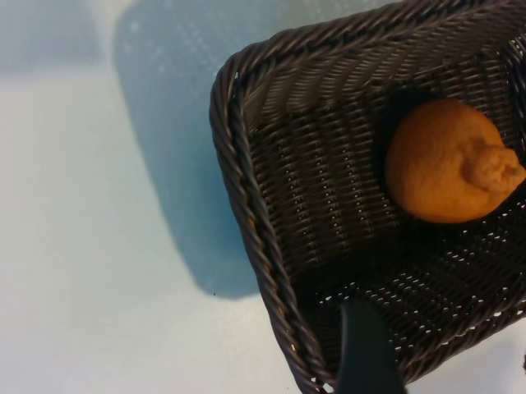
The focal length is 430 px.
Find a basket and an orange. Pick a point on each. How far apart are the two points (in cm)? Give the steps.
Basket: pixel (247, 189), depth ~ 22.8 cm
Orange: pixel (448, 164), depth ~ 30.3 cm
Offset across the image ~ 14.0 cm
Depth offset = 30.3 - 22.8 = 7.5 cm
Straight-line distance = sqrt(offset across the image**2 + depth offset**2) = sqrt(14.0**2 + 7.5**2) = 15.9 cm
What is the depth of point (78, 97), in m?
0.280
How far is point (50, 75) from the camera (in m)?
0.272
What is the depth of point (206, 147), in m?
0.317
